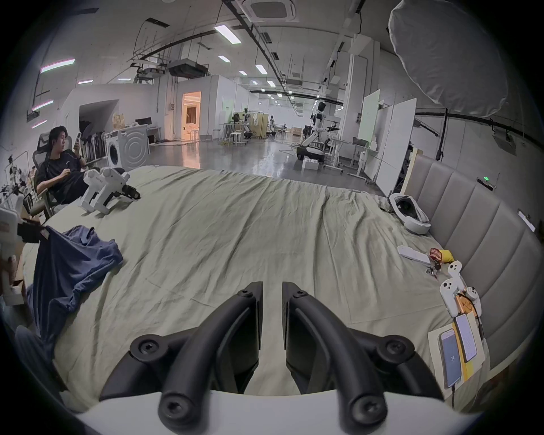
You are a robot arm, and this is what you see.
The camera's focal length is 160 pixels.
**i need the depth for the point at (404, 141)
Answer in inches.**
Around 68.7 in.

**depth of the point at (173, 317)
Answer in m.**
Roughly 0.214 m.

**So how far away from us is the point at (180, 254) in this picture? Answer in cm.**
Roughly 34.2 cm.

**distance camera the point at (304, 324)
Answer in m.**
About 0.066 m.

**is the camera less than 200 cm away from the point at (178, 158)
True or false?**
False.

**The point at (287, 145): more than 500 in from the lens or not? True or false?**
False.

